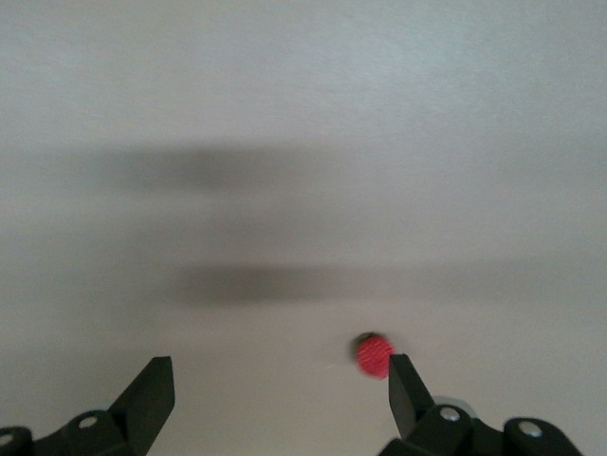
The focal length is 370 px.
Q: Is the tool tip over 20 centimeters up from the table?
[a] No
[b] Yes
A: a
